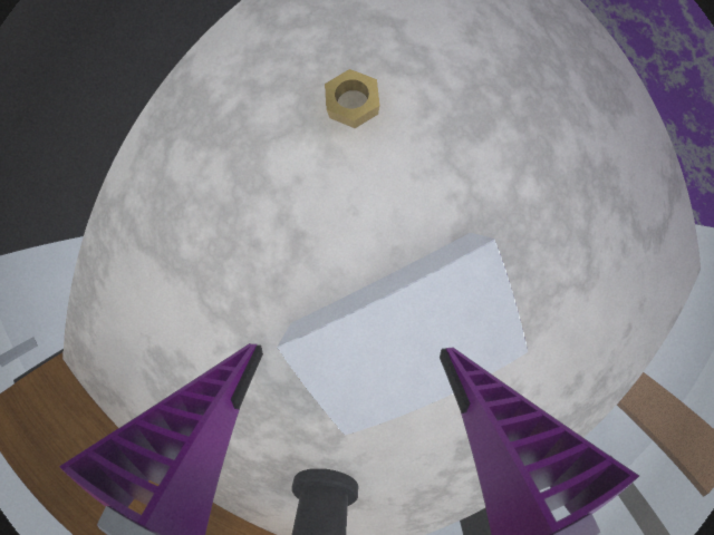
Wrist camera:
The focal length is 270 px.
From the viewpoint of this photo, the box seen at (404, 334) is 177 mm away.
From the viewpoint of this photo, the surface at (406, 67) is 176 mm away.
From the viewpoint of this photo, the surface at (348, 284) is 217 mm away.
